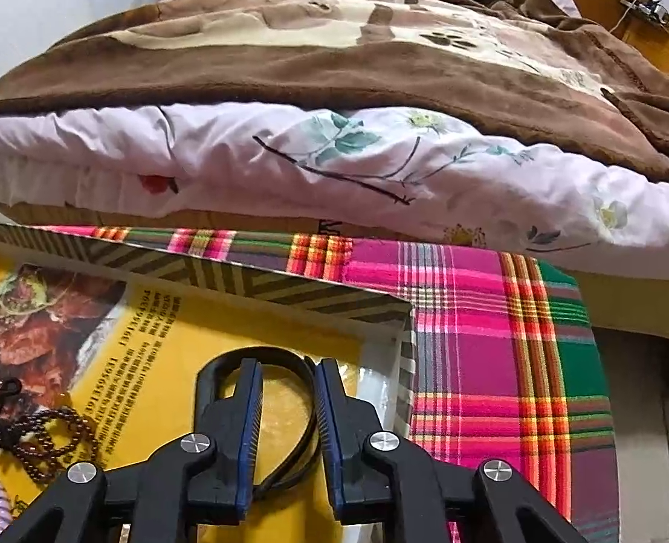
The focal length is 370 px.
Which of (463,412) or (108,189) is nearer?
(463,412)

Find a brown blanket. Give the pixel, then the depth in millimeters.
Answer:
(349, 54), 565 millimeters

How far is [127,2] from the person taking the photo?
4.595ft

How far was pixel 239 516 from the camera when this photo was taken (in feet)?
0.205

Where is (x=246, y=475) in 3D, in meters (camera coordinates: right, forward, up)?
(-0.018, 0.071, -0.045)

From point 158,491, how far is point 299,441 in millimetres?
92

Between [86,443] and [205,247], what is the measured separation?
0.130m

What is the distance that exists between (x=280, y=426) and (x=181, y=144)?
38.9 cm

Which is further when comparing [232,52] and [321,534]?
[232,52]

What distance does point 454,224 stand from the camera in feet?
1.353

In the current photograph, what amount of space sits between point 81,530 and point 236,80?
1.796 ft

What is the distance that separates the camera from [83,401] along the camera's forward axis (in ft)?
0.465

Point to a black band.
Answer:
(268, 353)

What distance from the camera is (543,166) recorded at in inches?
15.38

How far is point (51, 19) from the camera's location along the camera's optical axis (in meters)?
0.973

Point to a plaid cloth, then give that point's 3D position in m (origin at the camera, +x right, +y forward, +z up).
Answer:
(482, 356), at (0.076, 0.176, -0.042)

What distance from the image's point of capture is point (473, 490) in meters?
0.069

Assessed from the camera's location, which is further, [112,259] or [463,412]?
[112,259]

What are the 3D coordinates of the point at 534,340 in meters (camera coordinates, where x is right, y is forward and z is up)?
(0.112, 0.183, -0.037)

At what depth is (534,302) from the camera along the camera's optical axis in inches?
7.83
